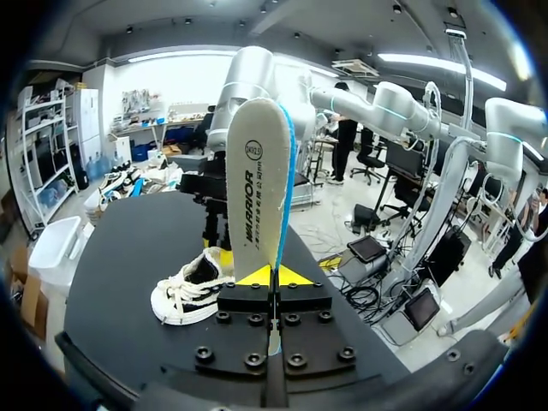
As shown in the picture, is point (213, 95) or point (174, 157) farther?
point (213, 95)

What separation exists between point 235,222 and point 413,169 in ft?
5.53

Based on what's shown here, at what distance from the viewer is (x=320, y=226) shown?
1864 mm

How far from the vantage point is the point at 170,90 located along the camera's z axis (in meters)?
3.21

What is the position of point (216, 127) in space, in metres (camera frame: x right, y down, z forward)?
(-0.099, -0.123, 0.271)

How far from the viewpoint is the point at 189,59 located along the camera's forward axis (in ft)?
9.81

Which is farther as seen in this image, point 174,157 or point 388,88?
point 174,157

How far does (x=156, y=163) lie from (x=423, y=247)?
1.95 metres

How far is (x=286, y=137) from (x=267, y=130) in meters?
0.01

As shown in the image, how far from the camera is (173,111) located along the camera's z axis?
11.258 feet

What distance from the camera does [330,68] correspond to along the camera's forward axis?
159.50 inches

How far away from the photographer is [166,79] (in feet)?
9.90

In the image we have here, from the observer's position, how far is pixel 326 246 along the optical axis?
1610 mm

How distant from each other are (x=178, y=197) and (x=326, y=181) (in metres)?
2.65

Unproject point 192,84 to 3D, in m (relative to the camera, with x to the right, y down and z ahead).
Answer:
(-2.021, -2.835, 3.363)

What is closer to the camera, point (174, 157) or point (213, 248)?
point (213, 248)

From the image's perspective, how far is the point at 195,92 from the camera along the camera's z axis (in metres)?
3.49
